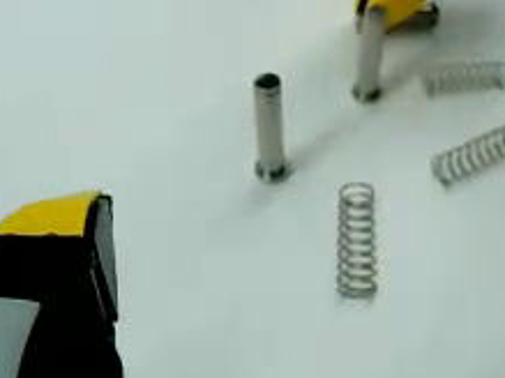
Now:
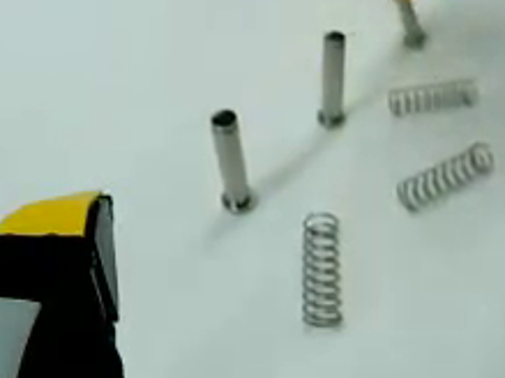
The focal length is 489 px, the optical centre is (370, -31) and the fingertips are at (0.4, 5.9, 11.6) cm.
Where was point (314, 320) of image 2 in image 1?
[347, 290]
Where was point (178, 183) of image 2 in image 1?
[208, 154]
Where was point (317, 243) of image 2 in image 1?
[352, 213]
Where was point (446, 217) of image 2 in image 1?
[477, 194]
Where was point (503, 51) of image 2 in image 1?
out of view
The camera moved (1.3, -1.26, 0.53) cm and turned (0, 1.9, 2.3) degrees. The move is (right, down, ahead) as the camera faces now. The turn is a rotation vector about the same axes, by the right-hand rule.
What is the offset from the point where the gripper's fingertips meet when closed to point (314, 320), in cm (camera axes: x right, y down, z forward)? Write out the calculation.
In image 1: (347, 290)
Lens distortion: too large to triangulate
Depth ≈ 16.4 cm
Right of the camera ≈ -2.3 cm
Down from the camera ≈ 14.5 cm
From the fingertips = (right, down, depth) - fingertips = (-2.3, 14.5, 16.4) - (0.4, 5.9, 11.6) = (-2.7, 8.6, 4.8) cm
Would the fingertips close on that exact spot? no
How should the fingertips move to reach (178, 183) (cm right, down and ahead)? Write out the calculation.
In image 1: (208, 154)
Lens distortion: too large to triangulate
Depth ≈ 22.1 cm
Right of the camera ≈ -9.9 cm
Down from the camera ≈ 11.0 cm
From the fingertips = (right, down, depth) - fingertips = (-9.9, 11.0, 22.1) - (0.4, 5.9, 11.6) = (-10.3, 5.1, 10.5) cm
Would the fingertips close on that exact spot? no
